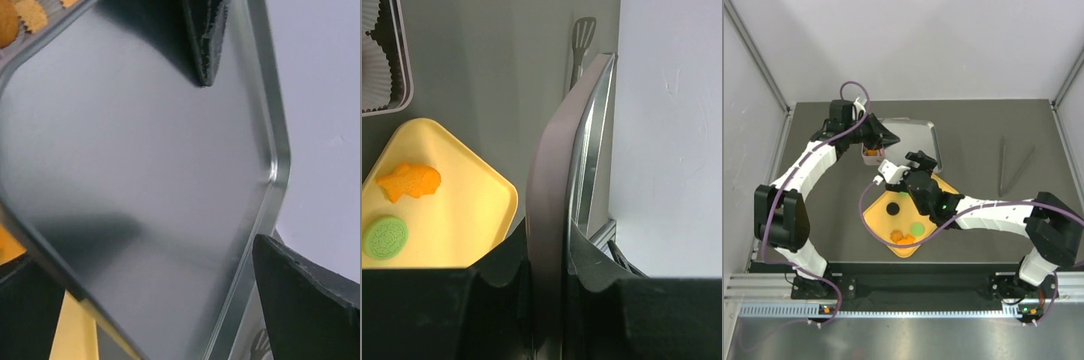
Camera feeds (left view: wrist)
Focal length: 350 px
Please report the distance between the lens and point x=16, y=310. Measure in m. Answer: About 0.092 m.
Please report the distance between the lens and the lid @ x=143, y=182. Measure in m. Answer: About 0.131 m.
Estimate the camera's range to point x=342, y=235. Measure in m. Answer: About 0.654 m.
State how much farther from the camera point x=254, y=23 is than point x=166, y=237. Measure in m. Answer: About 0.061 m.
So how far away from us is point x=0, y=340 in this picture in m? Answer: About 0.083 m.
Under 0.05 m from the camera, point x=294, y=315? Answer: No.
